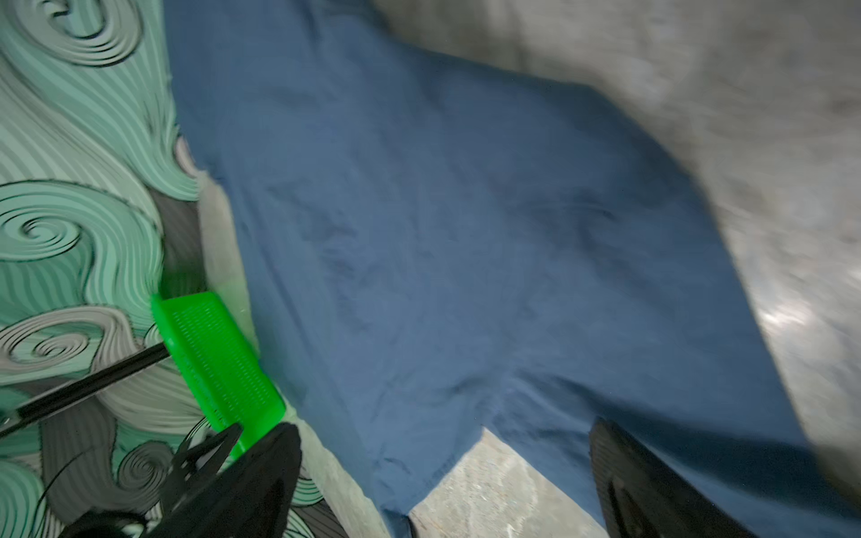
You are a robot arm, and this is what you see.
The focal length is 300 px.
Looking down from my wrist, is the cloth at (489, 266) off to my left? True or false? False
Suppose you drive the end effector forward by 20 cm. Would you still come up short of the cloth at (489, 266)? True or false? False
